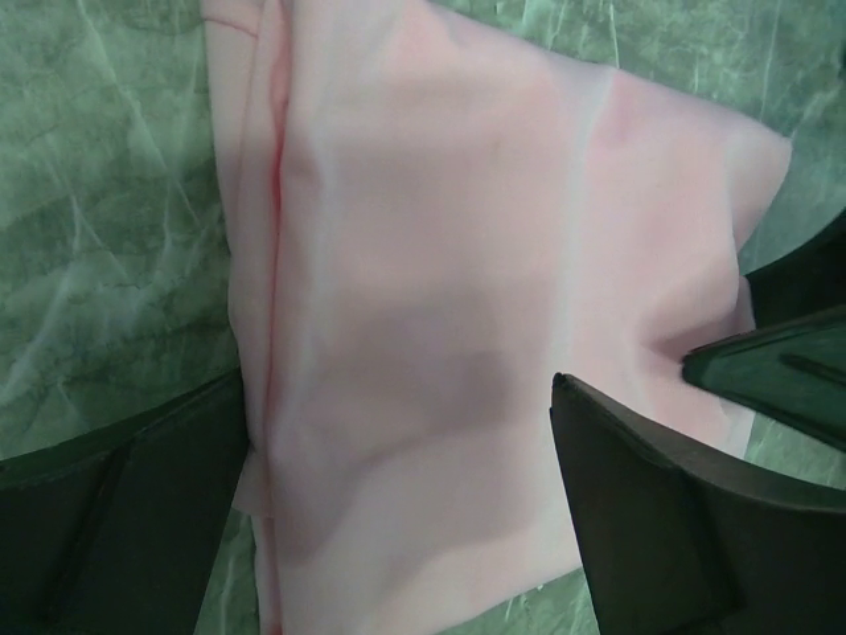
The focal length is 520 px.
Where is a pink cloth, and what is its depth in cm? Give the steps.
Pixel: (471, 212)
Edge pixels: (496, 31), (496, 602)
Apparent span = 602 − 31 = 571 px
True span ≈ 19.8 cm
Depth = focal length × true span / apparent span = 520 × 19.8 / 571 = 18.0 cm
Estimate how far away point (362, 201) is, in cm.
15.0
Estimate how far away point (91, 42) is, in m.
0.122
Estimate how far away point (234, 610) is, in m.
0.160
